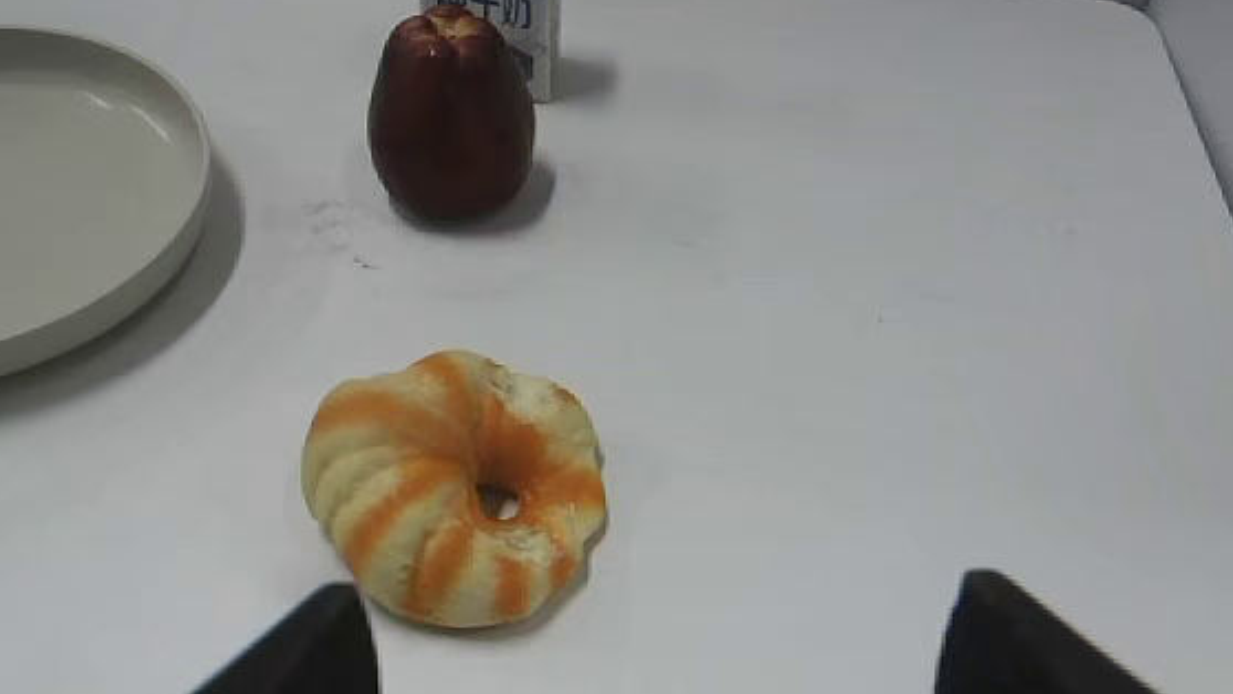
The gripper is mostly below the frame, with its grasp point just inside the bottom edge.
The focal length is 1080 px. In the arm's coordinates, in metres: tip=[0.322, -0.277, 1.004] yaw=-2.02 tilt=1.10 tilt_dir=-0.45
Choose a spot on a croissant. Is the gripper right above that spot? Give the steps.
Croissant: pixel (456, 518)
Going straight down, the gripper lands: below the image
Error right in the image ≈ -0.062 m
Error up in the image ≈ 0.142 m
Image right, in the arm's axes = (cos(yaw), sin(yaw)) = (cos(-2.02), sin(-2.02)) = (-0.434, -0.901)
Image up, in the arm's axes = (-sin(yaw), cos(yaw)) = (0.901, -0.434)
Move = error right * image right + error up * image up = -0.062 * (-0.434, -0.901) + 0.142 * (0.901, -0.434) = (0.155, -0.006) m
Goal = tip + move = (0.322, -0.277) + (0.155, -0.006) = (0.477, -0.283) m
Length of the move = sqrt(0.155^2 + (-0.006)^2) = 0.155 m
Lined up (within 0.02 m)? 0.155 >= 0.02, so no
